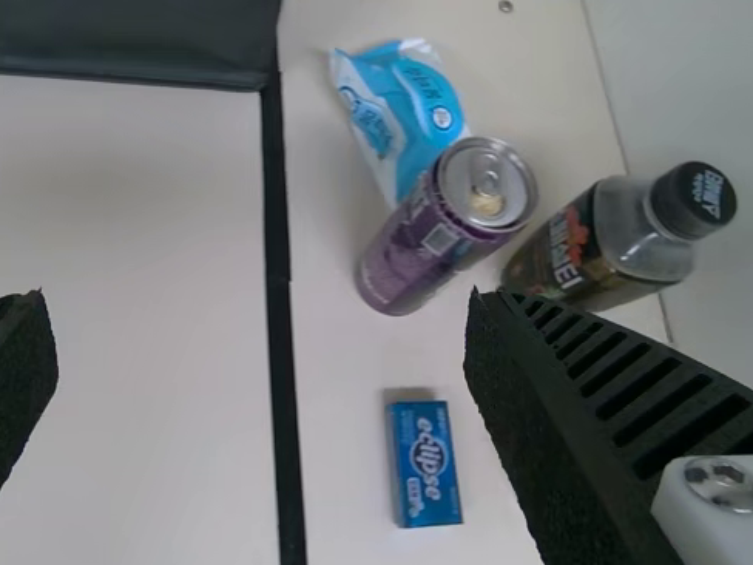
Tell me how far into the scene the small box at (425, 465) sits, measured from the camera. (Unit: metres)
Somewhere near 0.382 metres.
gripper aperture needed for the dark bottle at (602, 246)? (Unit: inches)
It's about 2.9 inches across.
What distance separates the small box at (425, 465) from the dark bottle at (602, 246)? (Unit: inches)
Somewhere around 6.7 inches.
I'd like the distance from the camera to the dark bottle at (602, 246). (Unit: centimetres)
34.8 centimetres, roughly.
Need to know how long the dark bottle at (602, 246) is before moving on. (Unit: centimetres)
Maybe 16.0 centimetres.
